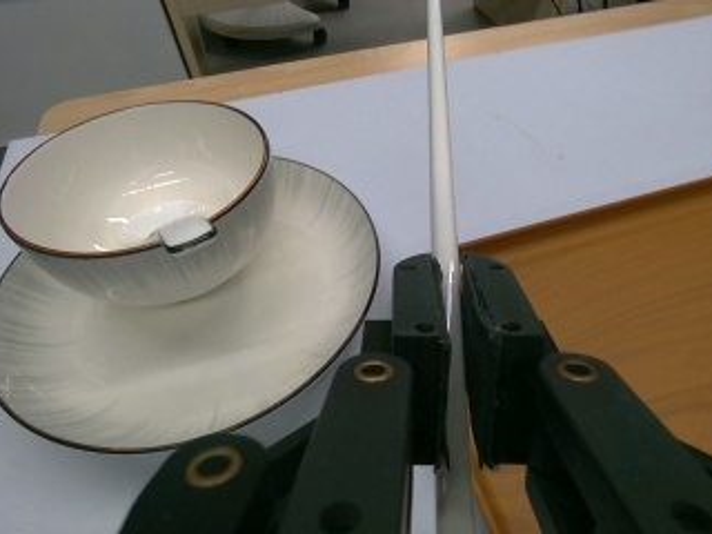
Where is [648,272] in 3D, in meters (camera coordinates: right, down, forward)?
(0.158, 0.003, 0.246)

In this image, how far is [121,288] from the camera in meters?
0.202

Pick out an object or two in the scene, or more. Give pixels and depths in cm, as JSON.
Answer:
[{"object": "white bowl", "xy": [136, 201], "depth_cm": 26.4}, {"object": "white plate", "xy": [294, 323], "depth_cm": 23.9}, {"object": "thin white chopstick", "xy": [439, 167], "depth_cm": 13.7}]

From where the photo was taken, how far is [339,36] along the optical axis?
173.6 cm

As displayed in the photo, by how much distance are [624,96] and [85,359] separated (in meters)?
0.407

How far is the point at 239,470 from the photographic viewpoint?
0.056m

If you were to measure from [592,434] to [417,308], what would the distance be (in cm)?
3.6

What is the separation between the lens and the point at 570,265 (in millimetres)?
254

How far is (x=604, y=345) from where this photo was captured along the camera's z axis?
22.0 cm

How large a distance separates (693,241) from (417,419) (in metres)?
0.261

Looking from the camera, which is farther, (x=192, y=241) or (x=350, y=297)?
(x=350, y=297)

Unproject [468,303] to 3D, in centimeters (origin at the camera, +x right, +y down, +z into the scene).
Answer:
(2.1, 0.7, 9.0)

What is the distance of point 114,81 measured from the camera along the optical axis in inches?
49.41

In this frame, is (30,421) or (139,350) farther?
(139,350)

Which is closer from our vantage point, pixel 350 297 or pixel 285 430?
pixel 285 430

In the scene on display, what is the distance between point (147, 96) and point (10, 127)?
1.057 meters

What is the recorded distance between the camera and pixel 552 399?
64mm

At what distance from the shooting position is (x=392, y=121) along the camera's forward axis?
0.365 m
